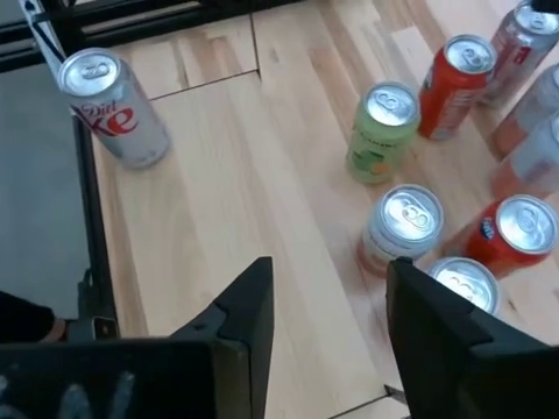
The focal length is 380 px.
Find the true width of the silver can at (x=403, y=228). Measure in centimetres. 6.0
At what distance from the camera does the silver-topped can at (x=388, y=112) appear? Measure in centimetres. 37.2
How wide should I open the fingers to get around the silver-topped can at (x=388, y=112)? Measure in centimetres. 6.0
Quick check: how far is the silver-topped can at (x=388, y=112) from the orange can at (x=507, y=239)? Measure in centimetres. 16.0
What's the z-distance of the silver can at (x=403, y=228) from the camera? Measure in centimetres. 32.7
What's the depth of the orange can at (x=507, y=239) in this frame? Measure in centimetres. 32.0
